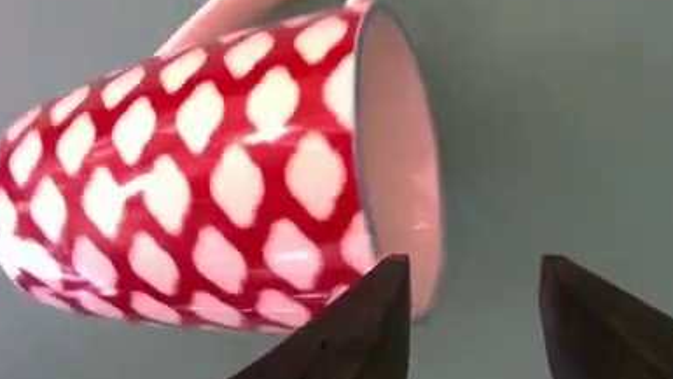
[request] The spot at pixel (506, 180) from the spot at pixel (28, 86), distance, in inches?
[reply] 7.0
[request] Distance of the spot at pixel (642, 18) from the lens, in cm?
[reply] 17.3
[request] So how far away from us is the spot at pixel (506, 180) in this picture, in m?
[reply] 0.194
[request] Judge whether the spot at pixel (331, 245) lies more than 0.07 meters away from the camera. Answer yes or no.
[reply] Yes.
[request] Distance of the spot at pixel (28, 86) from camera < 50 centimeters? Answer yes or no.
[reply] Yes.
